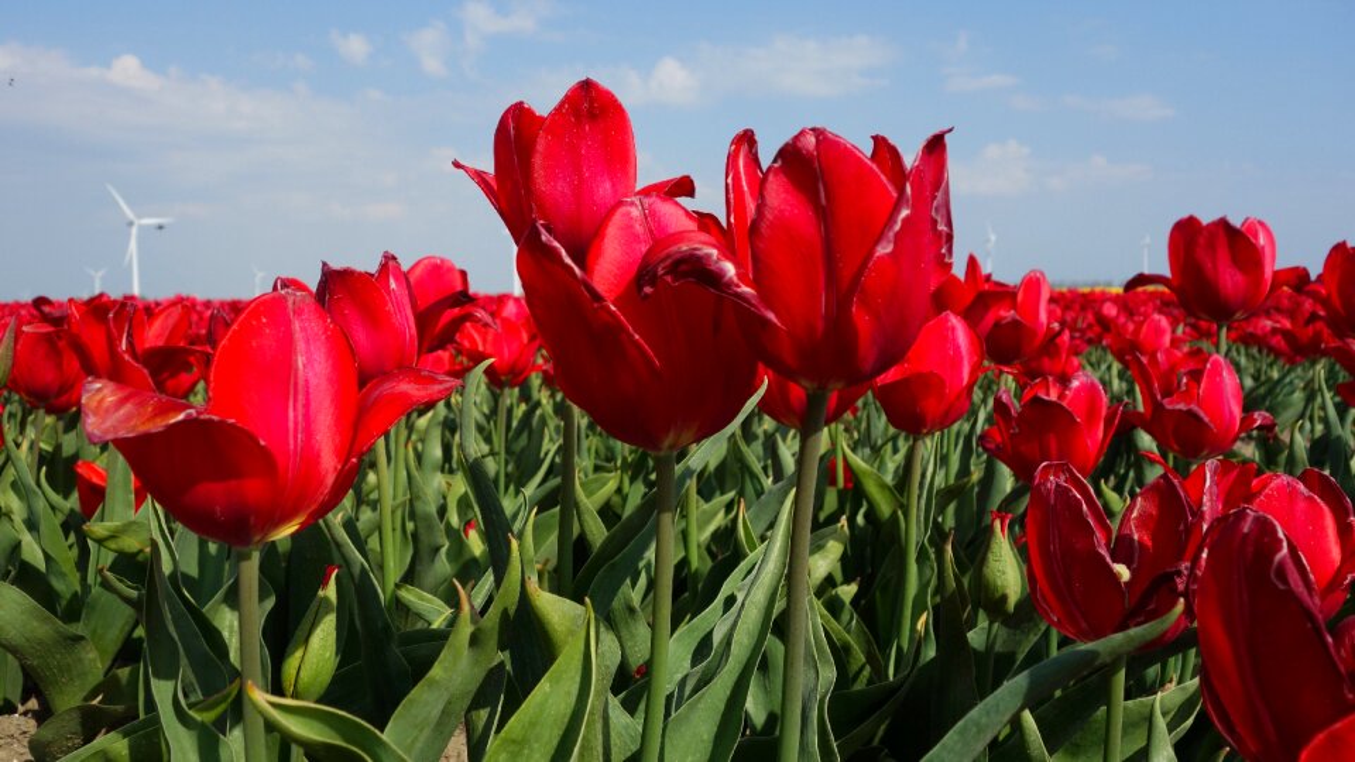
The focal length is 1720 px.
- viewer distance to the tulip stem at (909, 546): 76.0 centimeters
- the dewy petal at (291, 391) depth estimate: 44.9 centimeters
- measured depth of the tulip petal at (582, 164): 50.1 centimeters
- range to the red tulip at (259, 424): 44.5 centimeters
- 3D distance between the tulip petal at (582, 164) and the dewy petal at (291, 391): 11.1 centimeters
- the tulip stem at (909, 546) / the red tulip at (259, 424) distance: 38.4 centimeters
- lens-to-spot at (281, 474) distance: 44.7 centimeters
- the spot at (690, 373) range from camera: 45.1 centimeters
